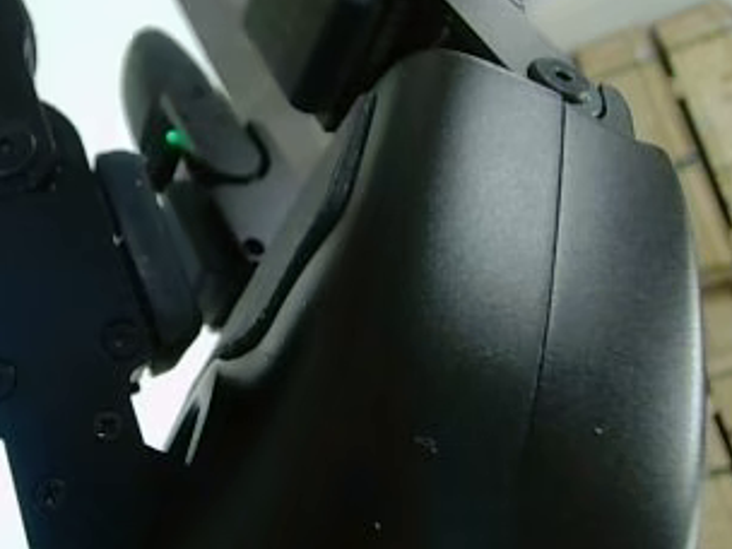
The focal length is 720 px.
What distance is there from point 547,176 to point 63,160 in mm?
50

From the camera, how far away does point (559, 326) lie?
0.07 meters

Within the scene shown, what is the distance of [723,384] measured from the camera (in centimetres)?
277.0

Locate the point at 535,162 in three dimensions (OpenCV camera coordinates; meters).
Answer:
(0.016, -0.011, 0.076)

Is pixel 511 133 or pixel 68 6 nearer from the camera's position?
pixel 511 133

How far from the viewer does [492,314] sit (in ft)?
0.22

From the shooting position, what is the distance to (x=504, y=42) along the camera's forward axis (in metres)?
0.09

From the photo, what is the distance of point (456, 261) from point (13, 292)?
4.3 cm

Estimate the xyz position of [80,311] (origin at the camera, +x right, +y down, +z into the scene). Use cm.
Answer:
(-2.8, 0.4, 6.9)

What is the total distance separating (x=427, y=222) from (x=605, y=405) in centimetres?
2.1

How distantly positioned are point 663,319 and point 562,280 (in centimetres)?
1.0

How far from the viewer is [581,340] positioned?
69mm

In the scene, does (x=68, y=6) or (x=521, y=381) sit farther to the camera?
(x=68, y=6)

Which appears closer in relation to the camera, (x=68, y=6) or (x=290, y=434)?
(x=290, y=434)

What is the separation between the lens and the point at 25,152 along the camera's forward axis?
0.234ft

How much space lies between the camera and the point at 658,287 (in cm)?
7.6

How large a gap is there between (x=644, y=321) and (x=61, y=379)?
54mm

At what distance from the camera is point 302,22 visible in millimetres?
98

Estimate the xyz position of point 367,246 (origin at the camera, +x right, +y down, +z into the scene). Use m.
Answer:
(0.000, -0.002, 0.066)

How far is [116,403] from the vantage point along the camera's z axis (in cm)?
6.7

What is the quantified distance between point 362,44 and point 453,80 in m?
0.03
